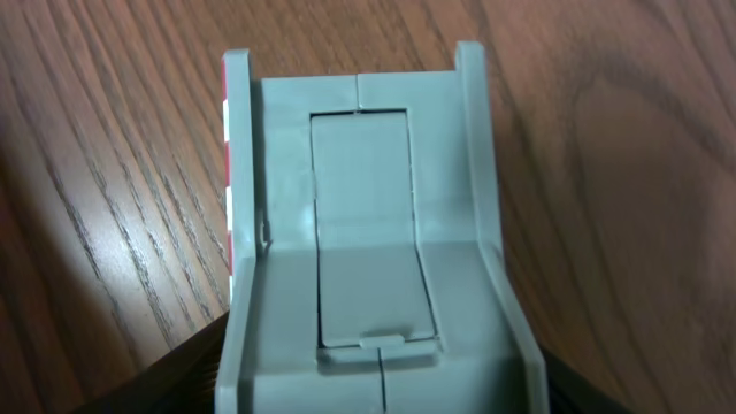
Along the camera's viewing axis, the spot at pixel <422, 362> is 64 mm out.
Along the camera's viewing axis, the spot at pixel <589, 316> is 134 mm out.
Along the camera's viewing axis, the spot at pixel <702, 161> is 141 mm out.
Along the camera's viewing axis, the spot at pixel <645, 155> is 140 mm out.
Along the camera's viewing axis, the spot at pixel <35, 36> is 123 mm out.
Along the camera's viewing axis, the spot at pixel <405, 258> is 81 mm out.
